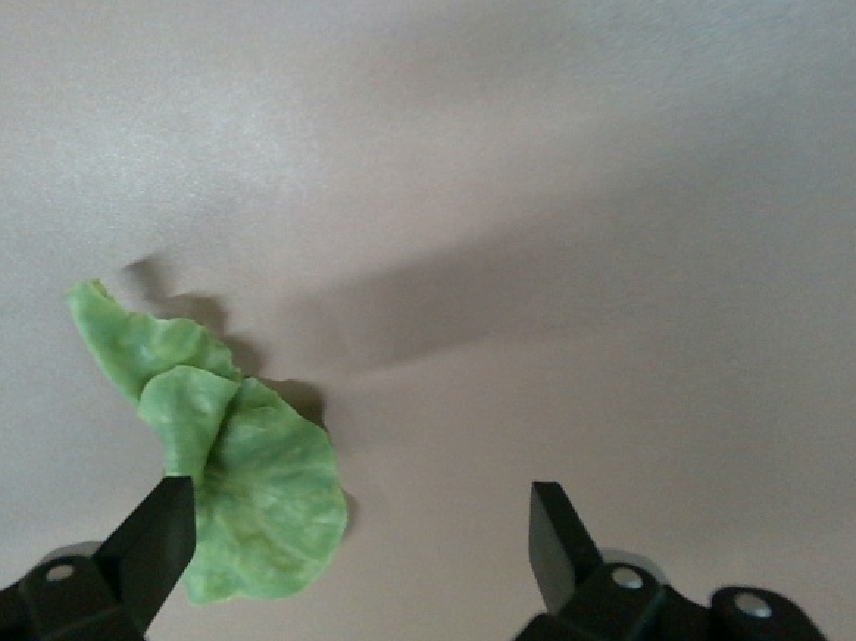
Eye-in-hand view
How far off is the green lettuce at (227, 449) from the hand's fingertips in millimetres? Roughly is fine. Use a full sentence.

The Euclidean distance from the gripper fingertips to the green lettuce at (227, 449) is 69 millimetres.

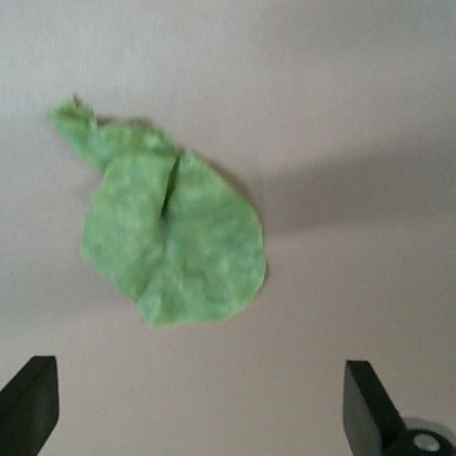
How far off is the lettuce at (167, 223) from the hand's fingertips in millimetres? Roughly is fine. Use a full sentence.

The Euclidean distance from the gripper fingertips to the lettuce at (167, 223) is 124 millimetres.

